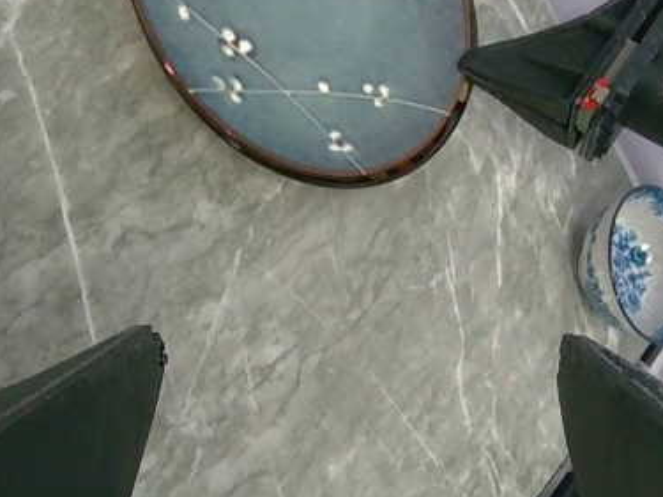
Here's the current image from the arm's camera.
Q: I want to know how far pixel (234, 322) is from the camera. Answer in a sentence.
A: The distance between the camera and pixel (234, 322) comes out to 14.9 inches.
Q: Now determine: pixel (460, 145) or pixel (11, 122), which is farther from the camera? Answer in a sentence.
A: When pixel (460, 145) and pixel (11, 122) are compared by camera distance, the farther is pixel (460, 145).
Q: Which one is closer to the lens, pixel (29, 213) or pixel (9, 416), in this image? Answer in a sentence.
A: Comparing pixel (29, 213) and pixel (9, 416), the smaller distance from the camera belongs to pixel (9, 416).
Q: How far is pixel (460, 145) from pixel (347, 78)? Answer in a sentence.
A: A straight line from pixel (460, 145) to pixel (347, 78) would be 4.6 inches long.
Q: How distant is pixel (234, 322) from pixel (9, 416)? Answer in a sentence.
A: The distance separating pixel (9, 416) and pixel (234, 322) is roughly 11.1 inches.
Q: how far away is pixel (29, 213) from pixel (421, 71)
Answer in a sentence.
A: The distance from pixel (421, 71) to pixel (29, 213) is 9.1 inches.
